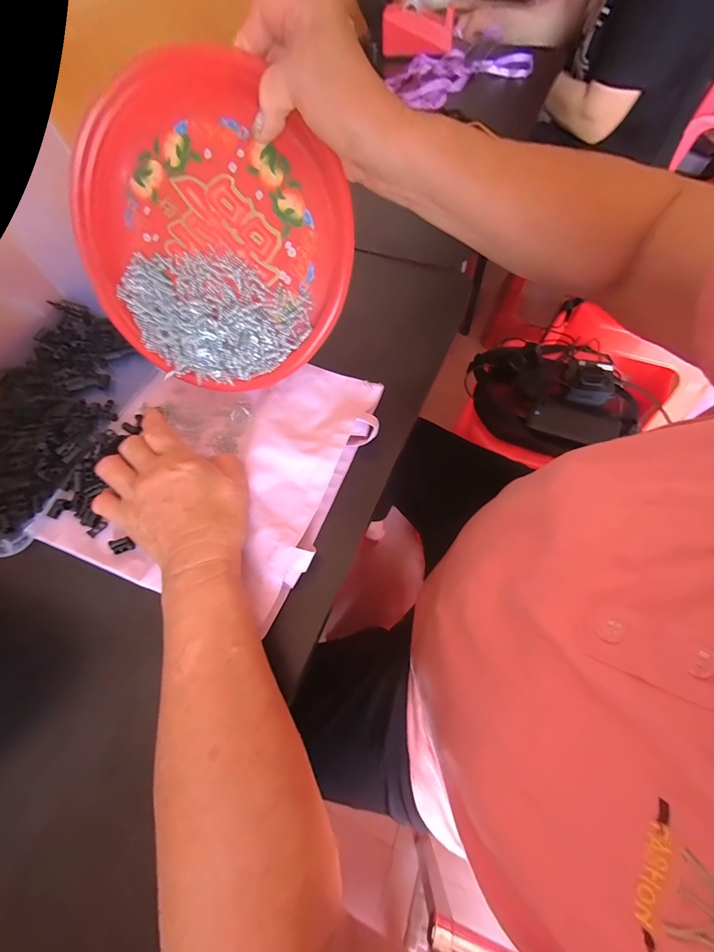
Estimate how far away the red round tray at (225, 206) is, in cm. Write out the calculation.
Endpoints: (212, 44), (212, 388)
Real size: about 29.9 cm
Size in pixels = 388 - 44 = 344 px
Focal length: about 370 px
Distance from the camera = focal length * real size / size in pixels = 370 * 29.9 / 344 = 32.2 cm
